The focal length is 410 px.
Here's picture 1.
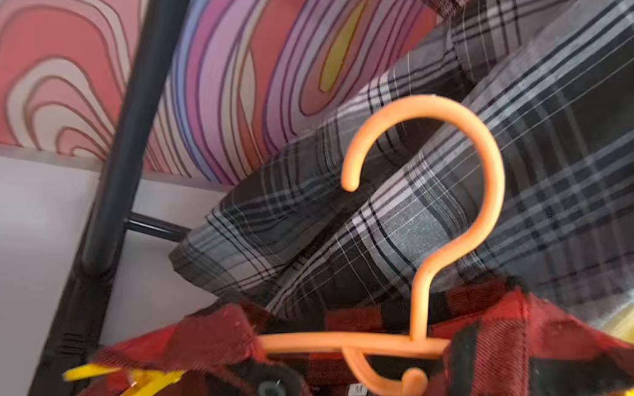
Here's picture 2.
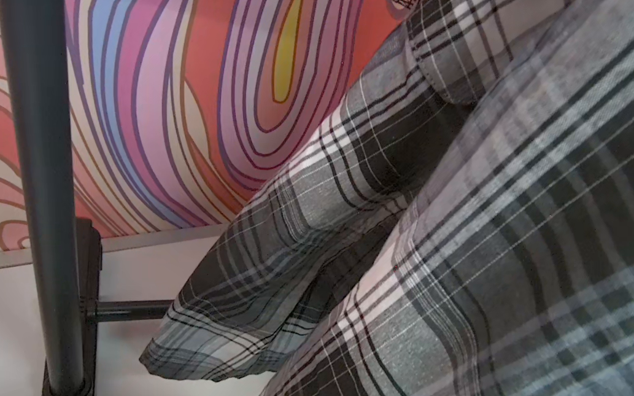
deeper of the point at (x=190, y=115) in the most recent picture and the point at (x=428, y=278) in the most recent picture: point at (x=190, y=115) in the most recent picture
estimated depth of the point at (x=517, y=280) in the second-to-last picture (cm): 17
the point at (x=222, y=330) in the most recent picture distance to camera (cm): 32
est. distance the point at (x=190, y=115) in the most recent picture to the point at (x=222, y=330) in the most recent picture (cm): 28
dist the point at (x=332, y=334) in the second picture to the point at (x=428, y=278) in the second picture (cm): 6
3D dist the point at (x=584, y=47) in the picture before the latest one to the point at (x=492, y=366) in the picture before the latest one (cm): 12
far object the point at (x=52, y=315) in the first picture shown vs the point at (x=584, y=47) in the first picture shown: point at (x=52, y=315) in the first picture shown
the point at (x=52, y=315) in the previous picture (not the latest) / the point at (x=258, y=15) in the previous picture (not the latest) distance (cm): 38
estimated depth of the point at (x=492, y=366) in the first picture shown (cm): 13
